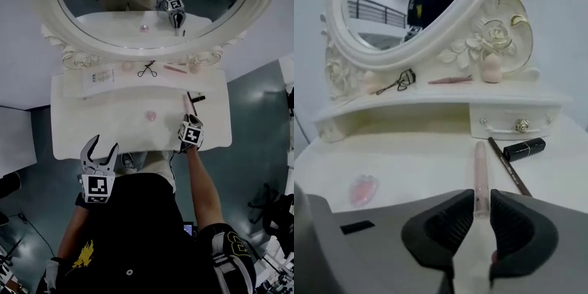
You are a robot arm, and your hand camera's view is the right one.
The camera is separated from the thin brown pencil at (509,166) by 14.5 cm.
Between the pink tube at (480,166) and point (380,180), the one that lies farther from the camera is point (380,180).
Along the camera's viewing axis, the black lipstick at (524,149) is 14.1 cm out.
